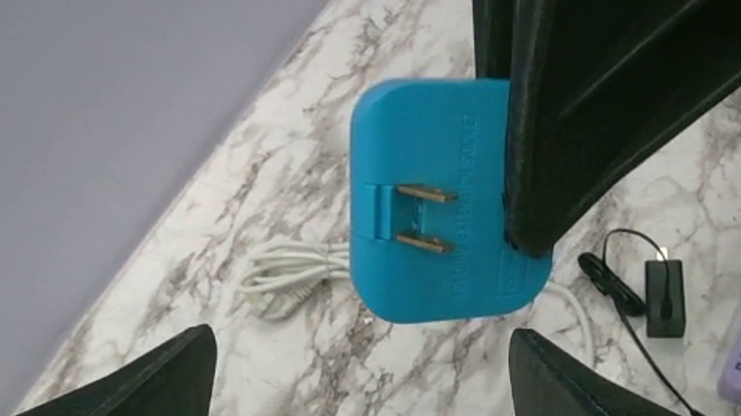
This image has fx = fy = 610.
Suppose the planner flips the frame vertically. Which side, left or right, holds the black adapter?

right

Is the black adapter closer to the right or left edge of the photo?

right

